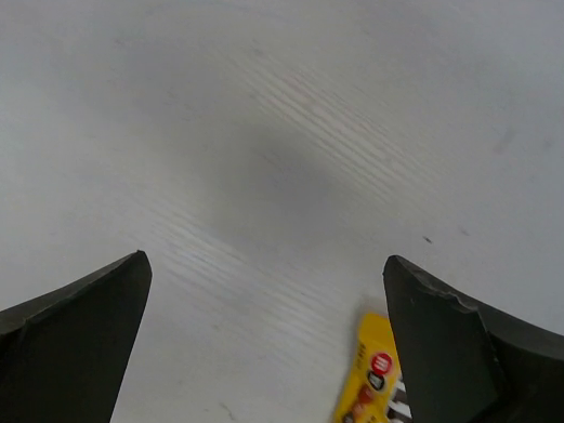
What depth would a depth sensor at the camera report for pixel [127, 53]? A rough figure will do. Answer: Roughly 23 cm from the viewpoint.
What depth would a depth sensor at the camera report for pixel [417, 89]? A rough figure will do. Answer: Roughly 23 cm from the viewpoint.
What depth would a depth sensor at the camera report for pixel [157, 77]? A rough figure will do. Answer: Roughly 23 cm from the viewpoint.
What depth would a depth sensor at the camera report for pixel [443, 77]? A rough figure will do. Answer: Roughly 23 cm from the viewpoint.
